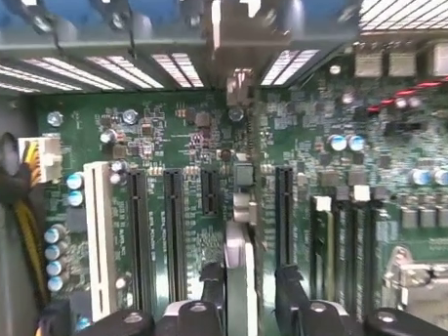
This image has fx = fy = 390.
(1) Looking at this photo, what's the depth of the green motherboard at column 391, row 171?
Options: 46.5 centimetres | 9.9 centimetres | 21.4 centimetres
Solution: 21.4 centimetres
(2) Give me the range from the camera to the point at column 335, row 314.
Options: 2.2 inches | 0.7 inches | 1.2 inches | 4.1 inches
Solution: 4.1 inches
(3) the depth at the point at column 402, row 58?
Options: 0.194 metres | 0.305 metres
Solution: 0.194 metres
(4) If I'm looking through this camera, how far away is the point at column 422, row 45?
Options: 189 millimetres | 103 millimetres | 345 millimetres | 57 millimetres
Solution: 189 millimetres
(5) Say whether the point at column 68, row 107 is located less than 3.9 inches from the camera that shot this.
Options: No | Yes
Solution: No
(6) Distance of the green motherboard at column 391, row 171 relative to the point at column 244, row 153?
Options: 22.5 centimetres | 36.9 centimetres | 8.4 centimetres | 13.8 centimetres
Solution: 8.4 centimetres
